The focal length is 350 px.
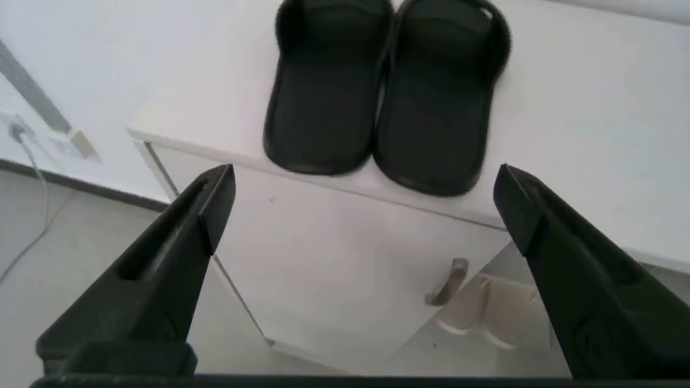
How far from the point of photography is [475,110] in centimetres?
29.8

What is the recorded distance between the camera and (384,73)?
32.0 cm

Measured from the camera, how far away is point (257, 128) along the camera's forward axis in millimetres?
313

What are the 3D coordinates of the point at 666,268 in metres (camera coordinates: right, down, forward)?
(0.231, 0.055, 0.251)

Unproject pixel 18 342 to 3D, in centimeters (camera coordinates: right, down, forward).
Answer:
(-90.3, 41.6, 97.5)

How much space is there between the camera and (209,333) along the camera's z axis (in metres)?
0.988

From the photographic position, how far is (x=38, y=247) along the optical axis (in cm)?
112.2

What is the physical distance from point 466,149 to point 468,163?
0.045 ft

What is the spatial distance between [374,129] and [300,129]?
0.205 feet

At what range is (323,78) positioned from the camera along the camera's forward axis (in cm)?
31.5

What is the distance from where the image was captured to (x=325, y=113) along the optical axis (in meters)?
0.300

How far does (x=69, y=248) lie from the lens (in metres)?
1.117

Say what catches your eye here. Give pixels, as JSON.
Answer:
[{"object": "white cabinet", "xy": [604, 128]}]
